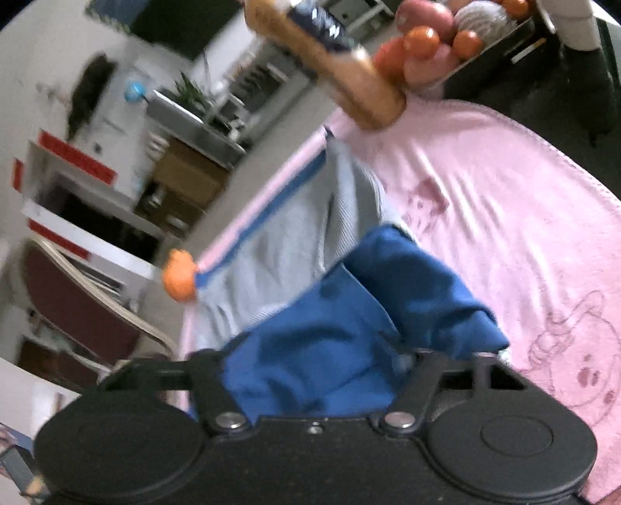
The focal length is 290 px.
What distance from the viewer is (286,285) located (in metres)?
0.391

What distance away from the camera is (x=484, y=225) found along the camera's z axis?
216mm

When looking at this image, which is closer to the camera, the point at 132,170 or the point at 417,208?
the point at 417,208

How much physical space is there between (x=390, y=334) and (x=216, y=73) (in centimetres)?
235.2

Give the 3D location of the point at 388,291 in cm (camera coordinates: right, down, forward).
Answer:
(6.0, 2.0, 23.3)

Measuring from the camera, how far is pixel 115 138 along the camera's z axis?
6.458ft

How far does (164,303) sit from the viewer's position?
241.0cm

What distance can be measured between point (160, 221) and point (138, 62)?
146.8 centimetres

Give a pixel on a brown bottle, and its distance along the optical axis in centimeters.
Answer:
(330,65), 30.1 centimeters

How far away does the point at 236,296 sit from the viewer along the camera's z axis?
47.9 cm

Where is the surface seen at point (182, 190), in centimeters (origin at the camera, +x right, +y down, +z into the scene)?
(-110.3, -64.3, 215.7)

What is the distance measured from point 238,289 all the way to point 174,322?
1.818 metres

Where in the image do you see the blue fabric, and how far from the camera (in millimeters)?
(349, 318), 251 millimeters

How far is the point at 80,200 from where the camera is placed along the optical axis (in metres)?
2.972

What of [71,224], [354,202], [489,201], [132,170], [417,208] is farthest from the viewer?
[71,224]

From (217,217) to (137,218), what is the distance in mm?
2050

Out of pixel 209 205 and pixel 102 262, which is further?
pixel 102 262

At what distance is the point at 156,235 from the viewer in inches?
141.16

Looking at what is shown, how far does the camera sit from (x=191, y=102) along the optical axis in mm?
1839
